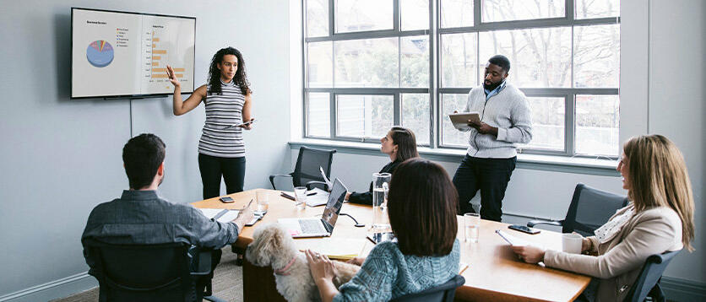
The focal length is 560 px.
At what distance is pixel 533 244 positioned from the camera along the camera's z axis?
7.66 feet

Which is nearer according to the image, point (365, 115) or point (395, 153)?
point (395, 153)

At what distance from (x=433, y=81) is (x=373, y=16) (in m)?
0.94

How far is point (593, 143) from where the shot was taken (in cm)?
417

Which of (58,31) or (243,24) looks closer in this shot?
(58,31)

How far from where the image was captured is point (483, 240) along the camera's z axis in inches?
95.0

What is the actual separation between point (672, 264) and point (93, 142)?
3964 millimetres

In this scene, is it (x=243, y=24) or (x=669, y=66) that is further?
(x=243, y=24)

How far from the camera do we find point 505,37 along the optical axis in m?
4.47

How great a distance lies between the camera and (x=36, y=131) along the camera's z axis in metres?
3.59

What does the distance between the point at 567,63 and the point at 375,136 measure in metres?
1.89

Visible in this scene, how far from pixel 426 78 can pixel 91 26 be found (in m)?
2.67

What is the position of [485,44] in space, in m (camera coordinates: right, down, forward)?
(1.08, -0.87, 4.57)

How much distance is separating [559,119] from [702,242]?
130 centimetres

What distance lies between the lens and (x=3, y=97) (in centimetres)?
342

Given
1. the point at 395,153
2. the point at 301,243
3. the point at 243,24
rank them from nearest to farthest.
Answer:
the point at 301,243 < the point at 395,153 < the point at 243,24

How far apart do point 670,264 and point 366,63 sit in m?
3.03

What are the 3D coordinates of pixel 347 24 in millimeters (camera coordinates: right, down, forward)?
(-54, -1243, 5477)

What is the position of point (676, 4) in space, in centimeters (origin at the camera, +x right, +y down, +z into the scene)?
(199, -90, 343)

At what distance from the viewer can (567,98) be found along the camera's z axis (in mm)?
4238

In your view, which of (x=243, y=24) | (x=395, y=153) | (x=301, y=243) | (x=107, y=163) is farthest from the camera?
(x=243, y=24)

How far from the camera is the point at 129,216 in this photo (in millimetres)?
2025

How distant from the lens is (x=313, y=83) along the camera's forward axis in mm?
5785
